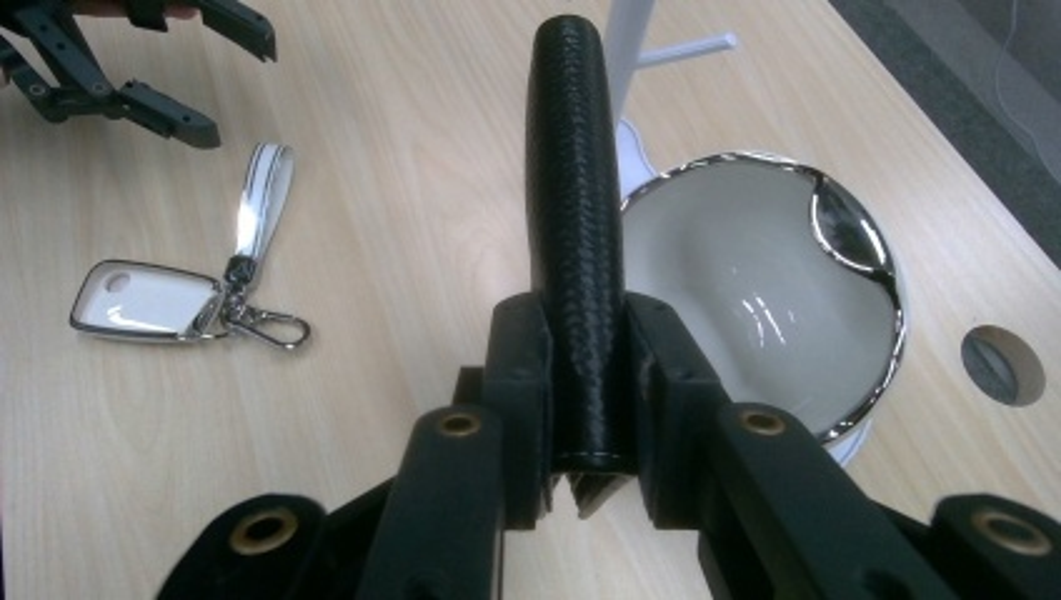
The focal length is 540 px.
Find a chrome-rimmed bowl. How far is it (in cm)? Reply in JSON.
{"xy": [751, 288], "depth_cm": 26.2}
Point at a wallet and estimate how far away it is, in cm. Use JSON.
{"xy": [574, 188], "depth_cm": 11.6}
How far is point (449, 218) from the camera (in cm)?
32.6
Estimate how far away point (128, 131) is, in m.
0.331
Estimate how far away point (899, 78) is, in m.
1.349
